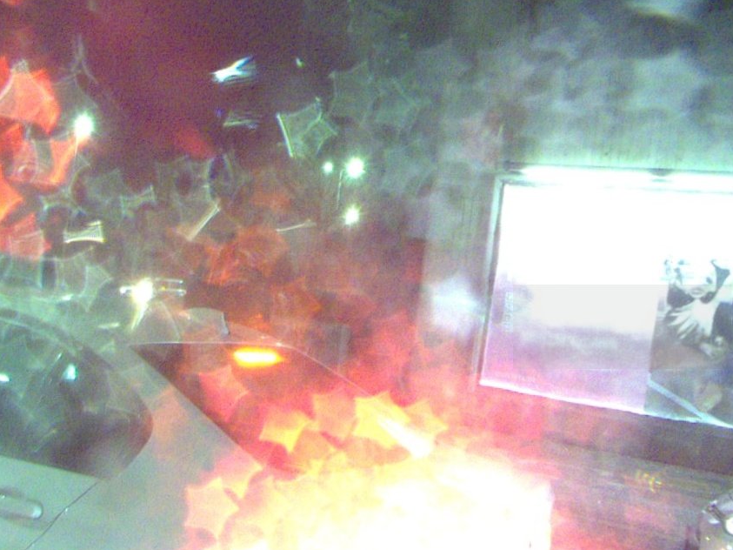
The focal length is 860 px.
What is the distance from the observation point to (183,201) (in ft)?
96.0

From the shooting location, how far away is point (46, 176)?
65.6m

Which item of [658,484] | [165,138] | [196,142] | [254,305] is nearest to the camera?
[658,484]

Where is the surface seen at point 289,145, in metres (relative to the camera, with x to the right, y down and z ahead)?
(-3.38, -5.28, 36.61)

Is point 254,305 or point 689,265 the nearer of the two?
point 689,265

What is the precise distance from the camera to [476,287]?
11.3 m

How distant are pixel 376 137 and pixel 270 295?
21.6 metres

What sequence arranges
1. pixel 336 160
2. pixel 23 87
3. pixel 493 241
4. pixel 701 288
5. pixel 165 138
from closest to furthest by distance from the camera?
pixel 701 288 < pixel 493 241 < pixel 165 138 < pixel 336 160 < pixel 23 87

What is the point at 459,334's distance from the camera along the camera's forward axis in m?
11.4

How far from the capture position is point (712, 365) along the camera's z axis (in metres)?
10.3

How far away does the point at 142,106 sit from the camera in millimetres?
27750

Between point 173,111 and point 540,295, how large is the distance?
20005 mm

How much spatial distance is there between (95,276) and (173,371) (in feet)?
222

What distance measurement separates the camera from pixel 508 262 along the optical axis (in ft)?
36.5

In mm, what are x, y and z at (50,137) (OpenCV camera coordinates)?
(-27053, -11355, 70798)

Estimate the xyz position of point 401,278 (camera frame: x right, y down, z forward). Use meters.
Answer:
(0.57, 0.06, 15.70)

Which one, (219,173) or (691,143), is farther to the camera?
(219,173)

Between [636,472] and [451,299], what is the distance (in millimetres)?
2949

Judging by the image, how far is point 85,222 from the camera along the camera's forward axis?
7448 cm

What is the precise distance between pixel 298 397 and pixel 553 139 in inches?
344

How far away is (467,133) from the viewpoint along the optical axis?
37.8 feet

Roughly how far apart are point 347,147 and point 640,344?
1053 inches

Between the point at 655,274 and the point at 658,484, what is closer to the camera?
the point at 658,484
